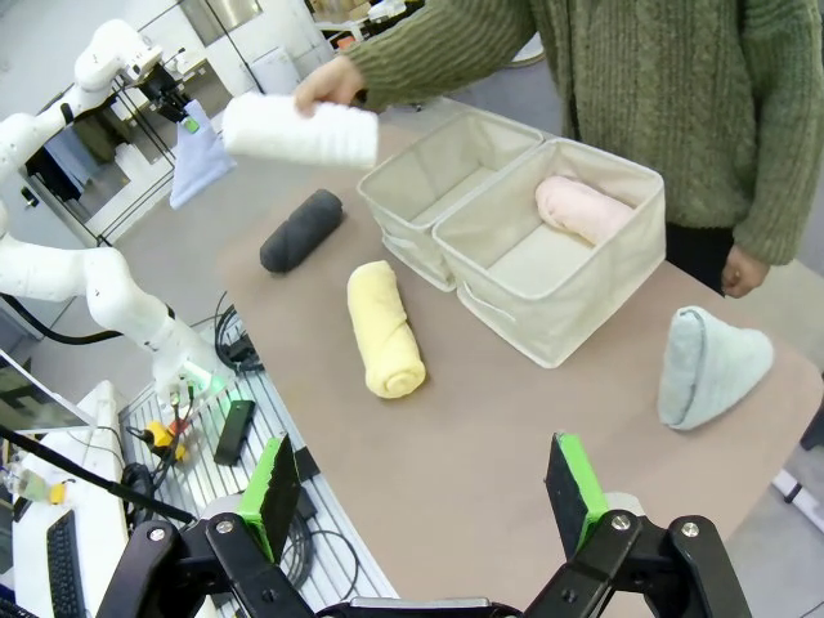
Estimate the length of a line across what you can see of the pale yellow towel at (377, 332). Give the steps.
Physical size ≈ 7.6 cm
Edges: (357, 339), (406, 323)
Size in the image = √((406 − 357)² + (339 − 323)²) = 52 px
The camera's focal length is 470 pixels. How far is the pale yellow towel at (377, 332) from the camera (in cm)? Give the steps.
Depth = focal length × physical size / size in the image = 470 × 7.6 / 52 = 68.7 cm
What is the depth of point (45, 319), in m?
3.381
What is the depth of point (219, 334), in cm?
110.5
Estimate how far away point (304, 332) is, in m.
0.834
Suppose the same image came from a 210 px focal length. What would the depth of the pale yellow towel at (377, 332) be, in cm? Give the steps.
Depth = focal length × physical size / size in the image = 210 × 7.6 / 52 = 30.7 cm
